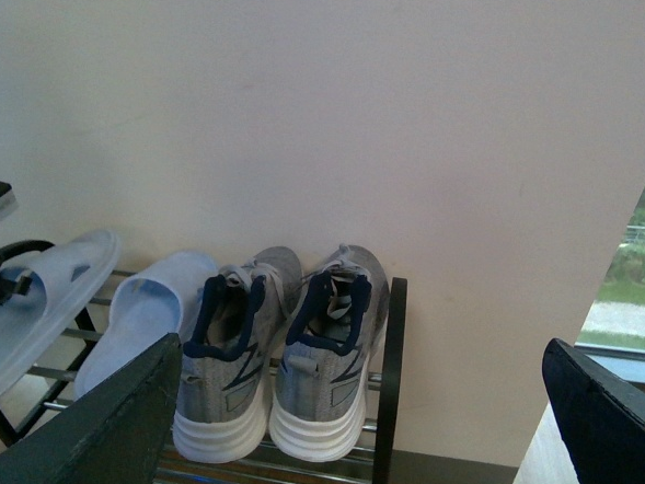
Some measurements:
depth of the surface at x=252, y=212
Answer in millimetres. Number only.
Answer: 562
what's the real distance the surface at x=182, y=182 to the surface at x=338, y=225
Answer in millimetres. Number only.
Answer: 207
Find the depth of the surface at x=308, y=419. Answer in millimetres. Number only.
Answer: 378
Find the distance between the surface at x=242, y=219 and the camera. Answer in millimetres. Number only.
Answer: 570
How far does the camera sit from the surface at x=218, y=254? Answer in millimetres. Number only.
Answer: 604
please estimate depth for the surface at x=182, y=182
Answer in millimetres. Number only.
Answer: 560
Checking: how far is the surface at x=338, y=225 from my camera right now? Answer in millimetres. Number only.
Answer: 547
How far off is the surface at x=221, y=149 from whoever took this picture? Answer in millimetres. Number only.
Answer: 530
